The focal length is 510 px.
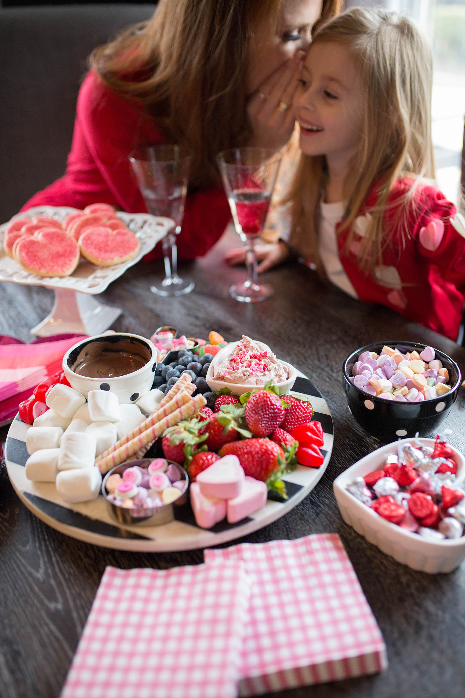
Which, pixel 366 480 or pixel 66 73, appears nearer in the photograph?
pixel 366 480

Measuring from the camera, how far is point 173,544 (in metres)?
0.67

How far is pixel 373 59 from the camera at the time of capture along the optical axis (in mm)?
1264

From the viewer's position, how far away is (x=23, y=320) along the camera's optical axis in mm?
1400

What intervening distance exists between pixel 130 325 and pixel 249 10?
93 cm

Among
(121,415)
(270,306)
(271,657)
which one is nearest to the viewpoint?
(271,657)

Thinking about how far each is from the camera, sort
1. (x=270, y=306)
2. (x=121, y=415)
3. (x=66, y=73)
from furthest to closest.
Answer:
(x=66, y=73)
(x=270, y=306)
(x=121, y=415)

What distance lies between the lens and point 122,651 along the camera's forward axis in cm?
56

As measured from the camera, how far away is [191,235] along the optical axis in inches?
68.9

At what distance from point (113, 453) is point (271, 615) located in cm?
32

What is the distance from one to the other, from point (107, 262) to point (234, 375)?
1.69 ft

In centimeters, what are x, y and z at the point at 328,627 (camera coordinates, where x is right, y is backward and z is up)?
(11, -58, -31)

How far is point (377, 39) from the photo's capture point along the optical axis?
1268 millimetres

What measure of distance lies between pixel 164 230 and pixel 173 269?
0.29m

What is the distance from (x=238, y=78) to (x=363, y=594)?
1.47 m

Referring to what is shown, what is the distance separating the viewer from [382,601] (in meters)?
0.64

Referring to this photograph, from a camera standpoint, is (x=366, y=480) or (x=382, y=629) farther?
(x=366, y=480)

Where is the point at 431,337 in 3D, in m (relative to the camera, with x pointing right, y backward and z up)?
(0.48, -1.24, 0.03)

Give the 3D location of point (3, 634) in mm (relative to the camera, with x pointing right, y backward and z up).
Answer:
(-282, -627, -351)

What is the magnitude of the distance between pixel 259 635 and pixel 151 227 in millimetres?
1057

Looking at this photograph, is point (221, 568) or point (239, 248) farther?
point (239, 248)

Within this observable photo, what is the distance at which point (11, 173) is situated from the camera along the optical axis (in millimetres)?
2395

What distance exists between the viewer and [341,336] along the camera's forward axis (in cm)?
127
